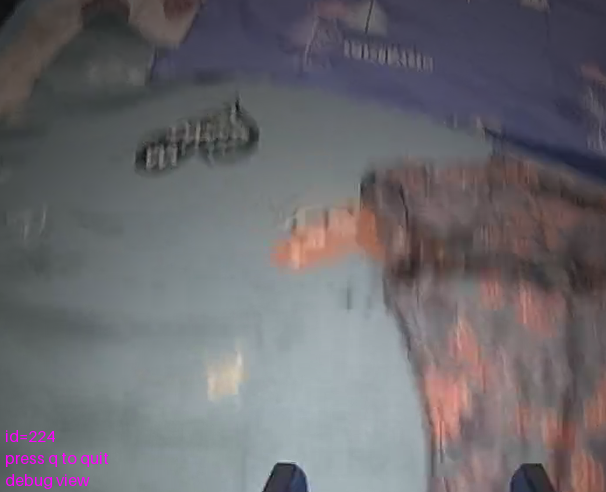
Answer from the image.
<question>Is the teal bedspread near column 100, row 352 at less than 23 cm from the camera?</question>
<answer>no</answer>
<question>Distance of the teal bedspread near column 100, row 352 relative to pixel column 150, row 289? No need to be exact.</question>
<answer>approx. 7 cm</answer>
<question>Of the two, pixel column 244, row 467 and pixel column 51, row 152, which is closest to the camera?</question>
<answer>pixel column 244, row 467</answer>
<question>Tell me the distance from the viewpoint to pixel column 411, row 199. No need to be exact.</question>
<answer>approx. 46 cm</answer>
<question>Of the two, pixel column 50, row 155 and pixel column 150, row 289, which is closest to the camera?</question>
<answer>pixel column 150, row 289</answer>
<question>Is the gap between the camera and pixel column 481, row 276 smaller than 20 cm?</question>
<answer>no</answer>
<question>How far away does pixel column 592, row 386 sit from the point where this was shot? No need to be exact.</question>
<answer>approx. 27 cm</answer>
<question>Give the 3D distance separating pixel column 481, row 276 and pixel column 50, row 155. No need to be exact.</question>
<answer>approx. 52 cm</answer>
